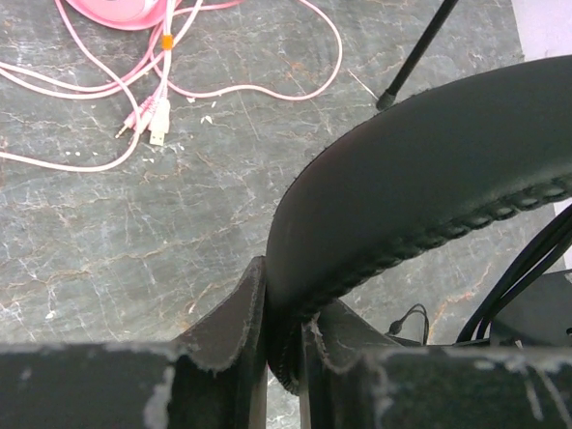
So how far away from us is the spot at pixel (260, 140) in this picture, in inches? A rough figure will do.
Somewhere near 17 in.
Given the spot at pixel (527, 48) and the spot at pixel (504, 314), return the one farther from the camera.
My answer is the spot at pixel (527, 48).
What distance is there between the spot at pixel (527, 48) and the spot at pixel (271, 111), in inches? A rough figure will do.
My estimate is 23 in.
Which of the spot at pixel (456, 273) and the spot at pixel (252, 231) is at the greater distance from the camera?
The spot at pixel (456, 273) is deeper.
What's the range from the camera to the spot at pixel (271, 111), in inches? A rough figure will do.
It's 18 in away.
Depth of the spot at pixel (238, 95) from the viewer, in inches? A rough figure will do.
About 17 in.
